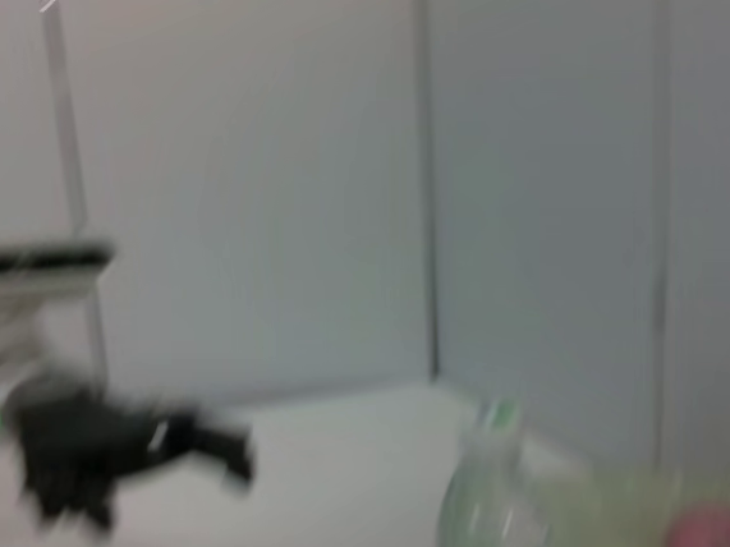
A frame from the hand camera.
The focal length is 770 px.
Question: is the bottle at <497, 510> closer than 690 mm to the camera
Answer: Yep

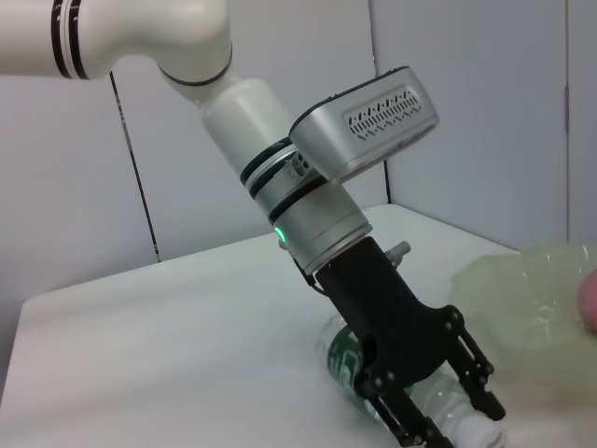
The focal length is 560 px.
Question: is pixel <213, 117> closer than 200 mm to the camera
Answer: Nope

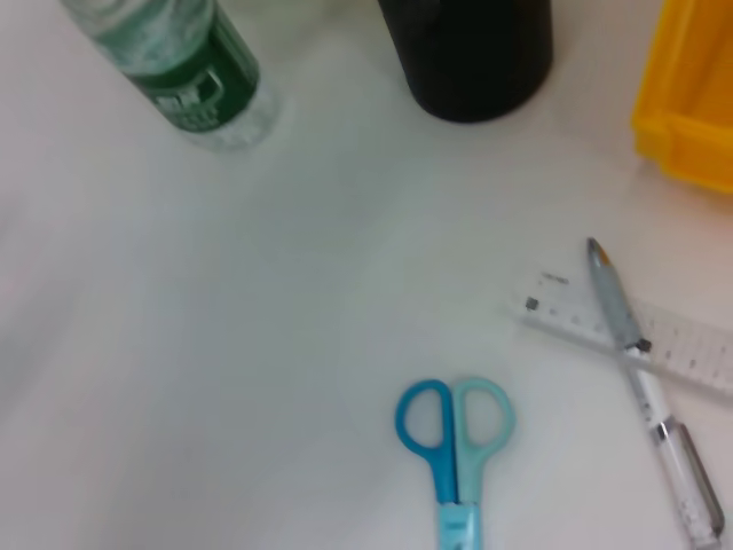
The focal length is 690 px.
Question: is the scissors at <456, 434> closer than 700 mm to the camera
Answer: Yep

